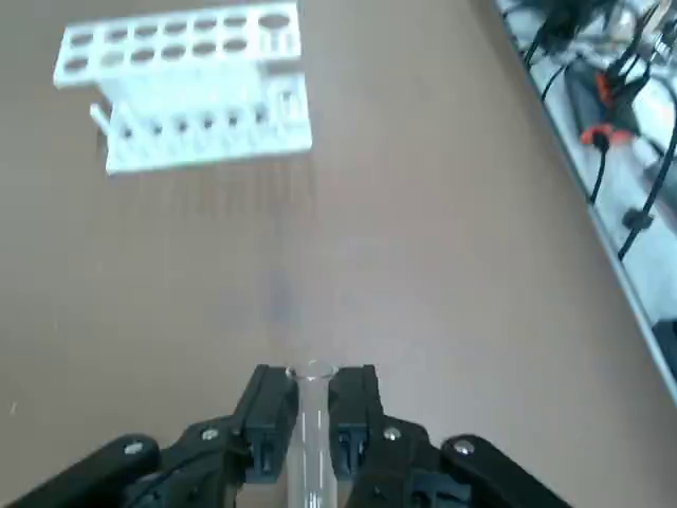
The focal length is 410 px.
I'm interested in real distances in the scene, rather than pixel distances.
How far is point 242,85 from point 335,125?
10.6 cm

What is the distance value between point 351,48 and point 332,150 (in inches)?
6.27

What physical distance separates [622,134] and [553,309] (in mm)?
216

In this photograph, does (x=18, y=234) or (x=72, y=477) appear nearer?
(x=72, y=477)

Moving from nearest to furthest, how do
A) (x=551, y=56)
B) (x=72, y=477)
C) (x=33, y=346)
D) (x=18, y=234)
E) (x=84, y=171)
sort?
(x=72, y=477) < (x=33, y=346) < (x=18, y=234) < (x=84, y=171) < (x=551, y=56)

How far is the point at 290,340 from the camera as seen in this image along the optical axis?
13.96 inches

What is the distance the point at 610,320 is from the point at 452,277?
140 mm

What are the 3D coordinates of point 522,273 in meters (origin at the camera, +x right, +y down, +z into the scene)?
(0.165, 0.014, 0.373)

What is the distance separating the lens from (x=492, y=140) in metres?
0.438

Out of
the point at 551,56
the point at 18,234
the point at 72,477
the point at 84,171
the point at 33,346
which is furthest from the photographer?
the point at 551,56

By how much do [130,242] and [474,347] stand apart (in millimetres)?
336

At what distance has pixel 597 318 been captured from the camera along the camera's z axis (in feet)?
1.162

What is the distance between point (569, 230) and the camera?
390 mm

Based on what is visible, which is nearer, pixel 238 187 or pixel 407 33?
pixel 238 187

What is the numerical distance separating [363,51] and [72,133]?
1.155ft

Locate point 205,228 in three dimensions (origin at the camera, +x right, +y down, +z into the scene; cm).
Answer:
(-13.4, -3.0, 40.3)

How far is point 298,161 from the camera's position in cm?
43.2

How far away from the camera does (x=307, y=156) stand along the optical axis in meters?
0.435

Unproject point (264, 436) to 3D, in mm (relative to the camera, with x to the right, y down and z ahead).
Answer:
(-19, 45, 102)

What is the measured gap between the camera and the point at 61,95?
19.00 inches

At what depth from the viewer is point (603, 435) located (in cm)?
31.6

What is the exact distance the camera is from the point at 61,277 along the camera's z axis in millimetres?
385
